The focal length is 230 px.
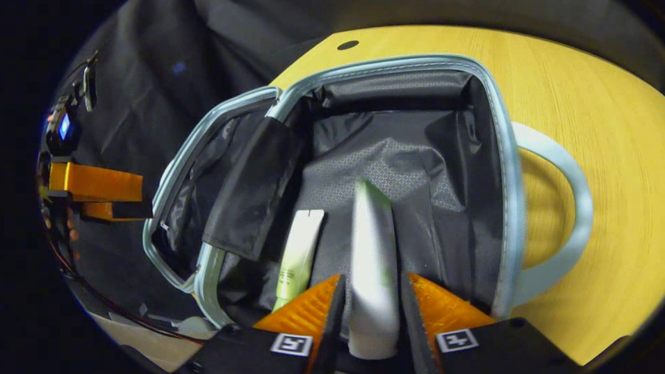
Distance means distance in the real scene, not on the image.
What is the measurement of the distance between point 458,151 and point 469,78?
0.09m

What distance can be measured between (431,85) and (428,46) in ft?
0.80

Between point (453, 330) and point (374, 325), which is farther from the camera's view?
point (374, 325)

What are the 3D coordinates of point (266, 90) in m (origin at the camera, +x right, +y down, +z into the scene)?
(-0.103, -0.158, 0.291)

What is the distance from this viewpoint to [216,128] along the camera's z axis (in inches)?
14.78

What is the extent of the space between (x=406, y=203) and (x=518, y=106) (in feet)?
0.73

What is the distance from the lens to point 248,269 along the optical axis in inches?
8.04

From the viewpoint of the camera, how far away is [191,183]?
31.4cm

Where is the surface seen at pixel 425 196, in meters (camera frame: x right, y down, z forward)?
(0.082, 0.010, 0.185)

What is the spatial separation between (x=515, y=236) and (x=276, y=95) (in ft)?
1.05

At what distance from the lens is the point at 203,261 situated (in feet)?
0.56

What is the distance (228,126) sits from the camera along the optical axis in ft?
1.20

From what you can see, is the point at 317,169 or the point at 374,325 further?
the point at 317,169

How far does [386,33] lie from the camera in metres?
0.42

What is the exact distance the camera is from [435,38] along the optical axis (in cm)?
33.8

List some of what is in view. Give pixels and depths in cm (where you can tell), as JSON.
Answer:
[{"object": "small pale-green tube", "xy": [299, 253], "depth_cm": 20.5}, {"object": "white handle", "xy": [565, 204]}, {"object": "larger white-and-green tube", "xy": [371, 260], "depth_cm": 13.0}, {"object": "light-blue suitcase", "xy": [413, 61], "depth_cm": 19.2}]

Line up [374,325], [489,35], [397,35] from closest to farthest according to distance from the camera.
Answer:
1. [374,325]
2. [489,35]
3. [397,35]

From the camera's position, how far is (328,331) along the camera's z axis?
7.8 centimetres
